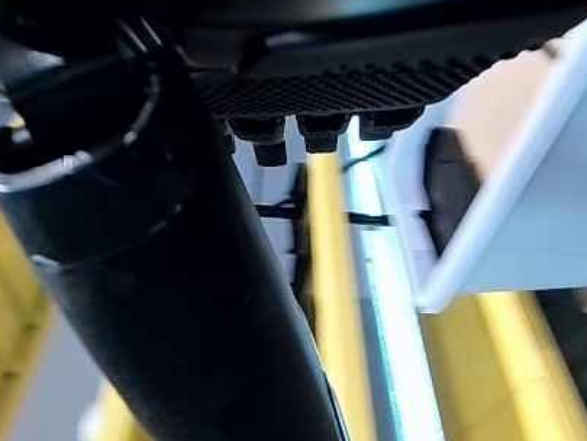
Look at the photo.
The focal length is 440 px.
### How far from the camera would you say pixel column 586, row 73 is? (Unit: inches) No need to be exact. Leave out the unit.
18

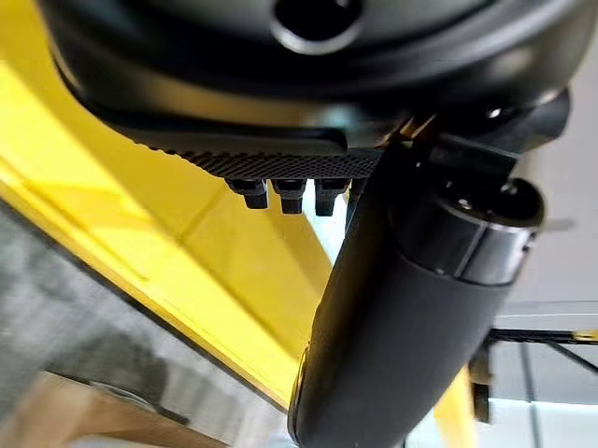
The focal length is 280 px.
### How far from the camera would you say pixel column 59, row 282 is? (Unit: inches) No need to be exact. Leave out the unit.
20

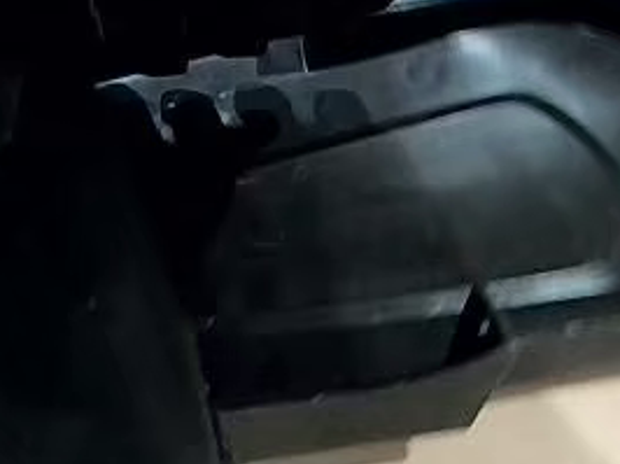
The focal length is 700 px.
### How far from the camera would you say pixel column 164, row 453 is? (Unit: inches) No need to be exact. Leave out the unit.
3

